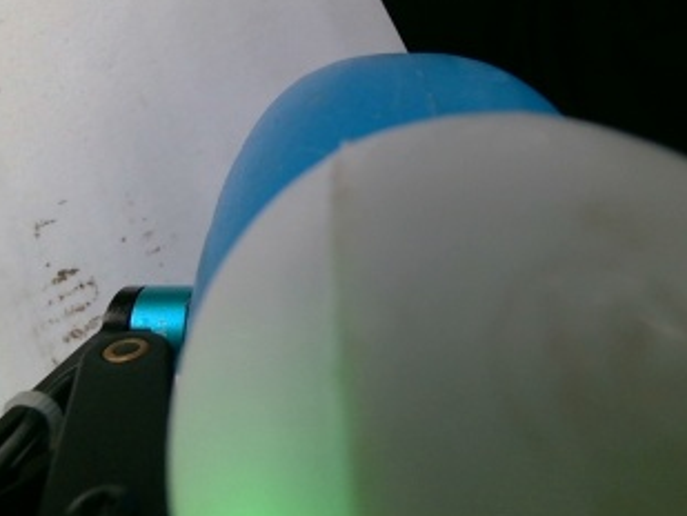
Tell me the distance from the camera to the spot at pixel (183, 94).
I'd say 11.4 inches.
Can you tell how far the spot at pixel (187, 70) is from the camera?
Roughly 11.5 inches.
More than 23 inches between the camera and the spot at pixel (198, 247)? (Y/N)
N
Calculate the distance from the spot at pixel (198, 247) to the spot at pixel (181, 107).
Estimated: 3.4 inches.
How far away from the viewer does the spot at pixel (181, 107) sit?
Looks like 11.4 inches.
